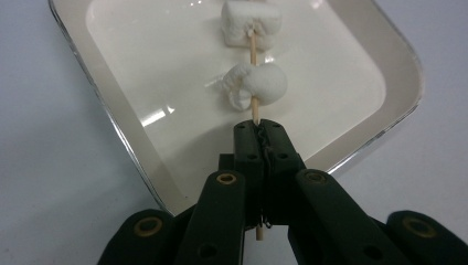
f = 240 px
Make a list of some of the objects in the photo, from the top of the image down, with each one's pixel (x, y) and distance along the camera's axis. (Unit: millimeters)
1. white marshmallow: [238, 18]; 119 mm
2. white tray: [157, 67]; 124 mm
3. white marshmallow: [267, 83]; 105 mm

